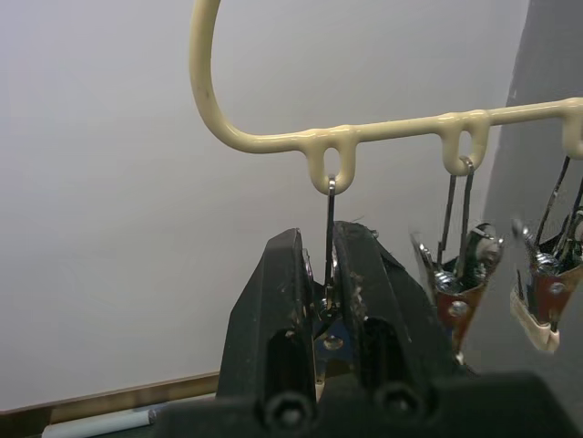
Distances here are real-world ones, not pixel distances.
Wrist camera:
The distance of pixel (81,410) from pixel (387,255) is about 1.132 metres.
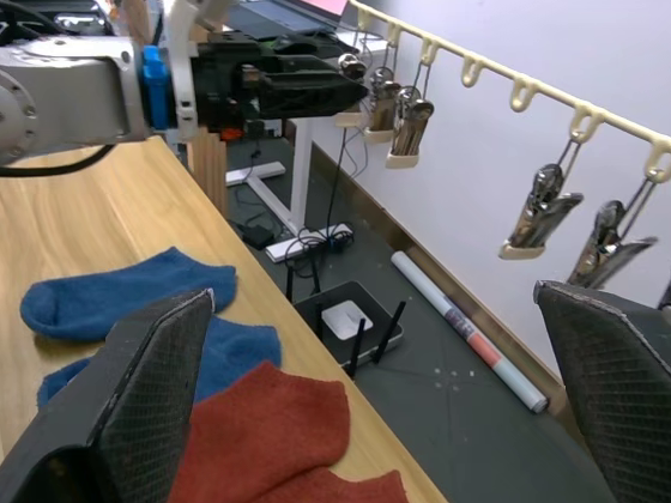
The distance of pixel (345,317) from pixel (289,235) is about 0.390 metres.
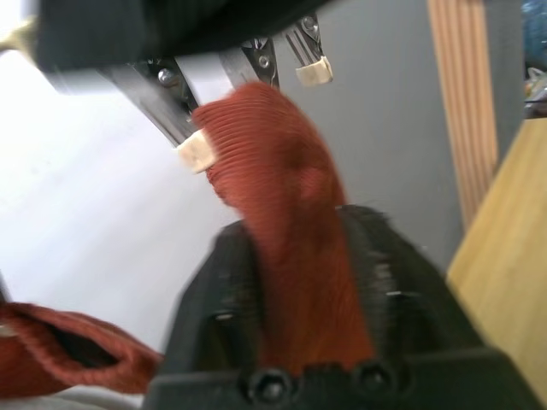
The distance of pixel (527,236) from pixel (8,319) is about 0.320 metres.
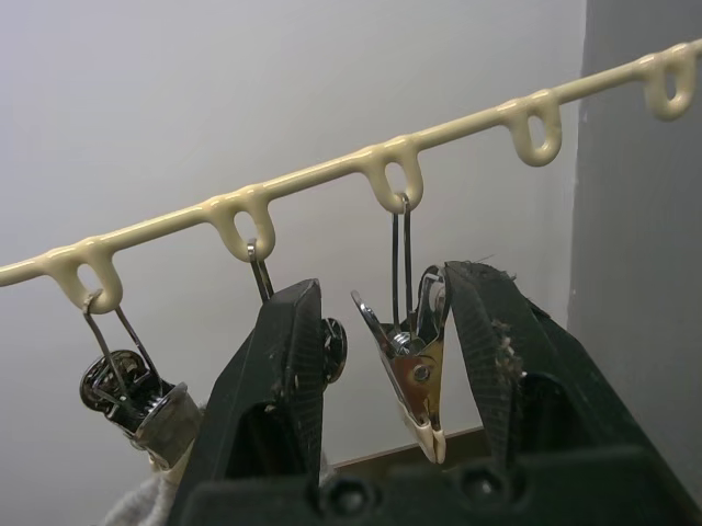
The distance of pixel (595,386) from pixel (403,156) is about 0.094 metres.
